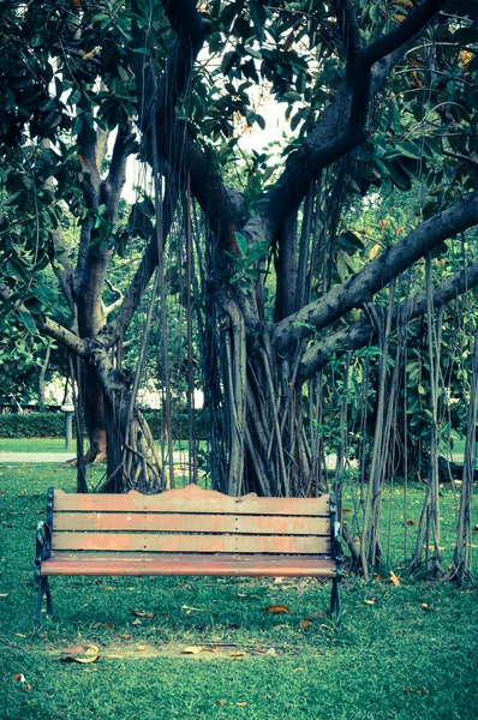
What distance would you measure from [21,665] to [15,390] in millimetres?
28166

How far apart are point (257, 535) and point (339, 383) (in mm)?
1669

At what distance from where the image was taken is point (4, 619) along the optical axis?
539cm

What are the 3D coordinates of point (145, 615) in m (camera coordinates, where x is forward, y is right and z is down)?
(5.60, -0.52, 1.42)

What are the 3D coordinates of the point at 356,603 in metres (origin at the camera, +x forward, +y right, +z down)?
(5.86, 0.68, 1.42)

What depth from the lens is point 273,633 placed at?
5188 millimetres

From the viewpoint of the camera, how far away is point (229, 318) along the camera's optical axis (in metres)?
7.01

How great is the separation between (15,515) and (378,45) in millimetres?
6417

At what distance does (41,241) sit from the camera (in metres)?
8.22

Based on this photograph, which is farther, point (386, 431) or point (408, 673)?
point (386, 431)

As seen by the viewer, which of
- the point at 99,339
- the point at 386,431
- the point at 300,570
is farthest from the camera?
the point at 99,339

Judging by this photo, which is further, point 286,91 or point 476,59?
point 286,91

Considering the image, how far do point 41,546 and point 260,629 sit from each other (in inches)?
49.1

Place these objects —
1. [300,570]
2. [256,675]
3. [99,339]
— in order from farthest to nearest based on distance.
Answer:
[99,339] → [300,570] → [256,675]

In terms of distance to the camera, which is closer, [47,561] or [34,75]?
[47,561]

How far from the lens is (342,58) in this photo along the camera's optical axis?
744 cm

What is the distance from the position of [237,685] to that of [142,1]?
4013 mm

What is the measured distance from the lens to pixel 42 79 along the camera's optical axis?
8.32 metres

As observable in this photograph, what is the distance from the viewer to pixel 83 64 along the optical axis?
9.62m

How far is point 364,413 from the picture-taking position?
6.57 meters

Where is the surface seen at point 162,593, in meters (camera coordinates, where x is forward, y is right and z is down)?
(6.27, -0.48, 1.46)

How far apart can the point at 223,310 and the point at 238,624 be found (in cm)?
245

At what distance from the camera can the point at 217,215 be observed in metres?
7.15
